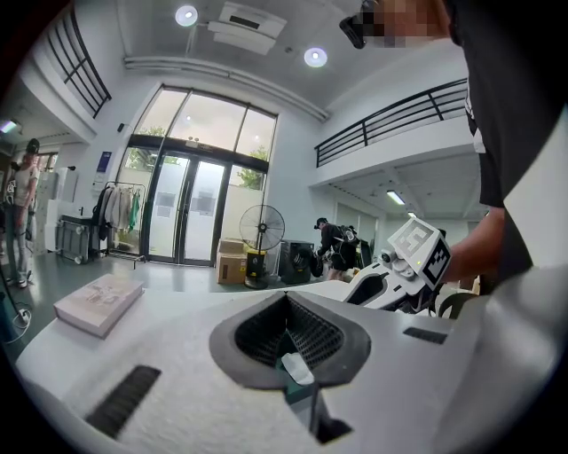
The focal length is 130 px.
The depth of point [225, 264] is 7.2 feet.
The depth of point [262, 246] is 8.5 feet.
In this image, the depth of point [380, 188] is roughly 11.2 feet.
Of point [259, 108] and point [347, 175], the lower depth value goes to point [347, 175].
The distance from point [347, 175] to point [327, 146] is 4.4 feet.
